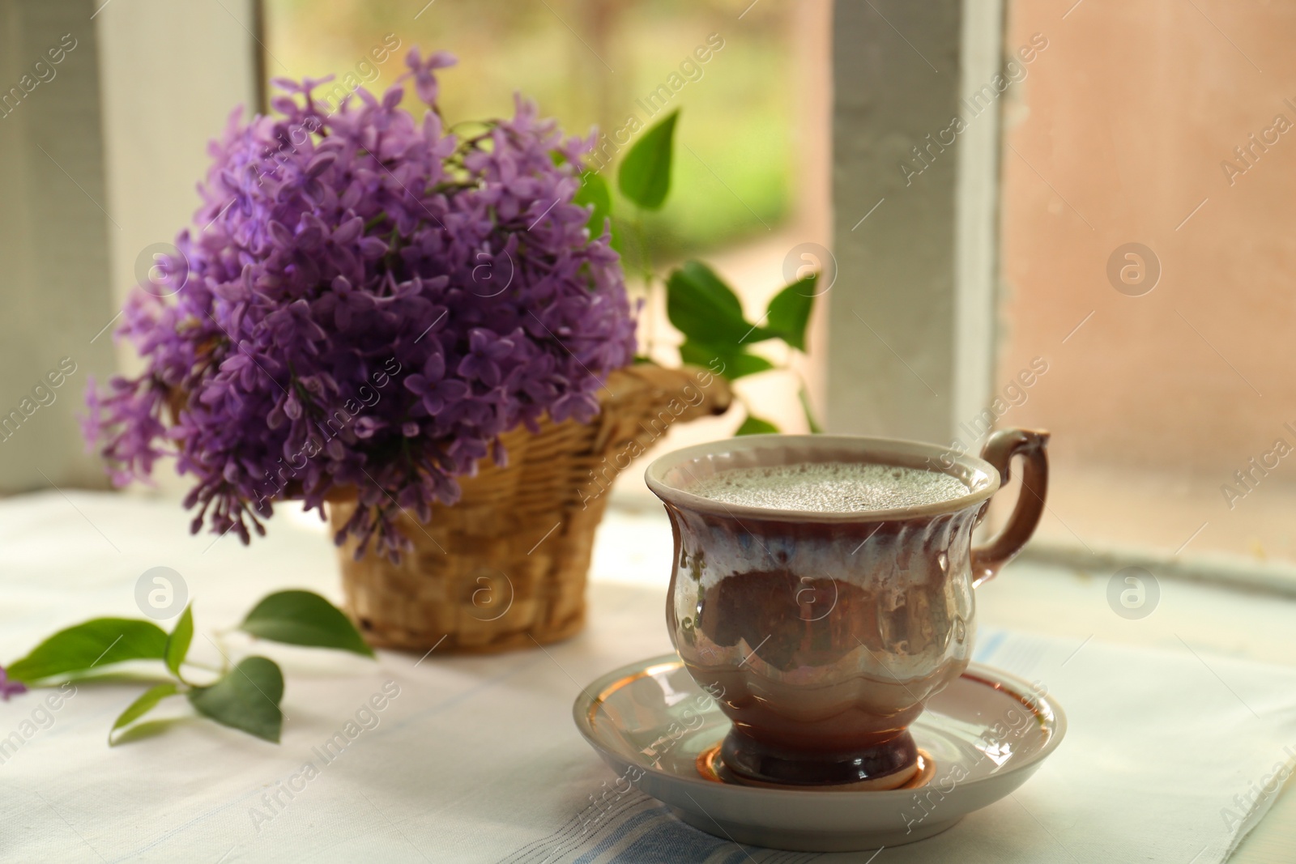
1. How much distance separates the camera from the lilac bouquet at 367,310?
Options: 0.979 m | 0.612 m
0.612 m
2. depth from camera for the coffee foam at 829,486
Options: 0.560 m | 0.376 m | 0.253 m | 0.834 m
0.560 m
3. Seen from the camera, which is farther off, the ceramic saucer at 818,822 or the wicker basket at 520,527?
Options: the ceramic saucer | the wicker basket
the wicker basket
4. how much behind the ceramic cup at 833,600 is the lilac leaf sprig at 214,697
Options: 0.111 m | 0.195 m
0.111 m
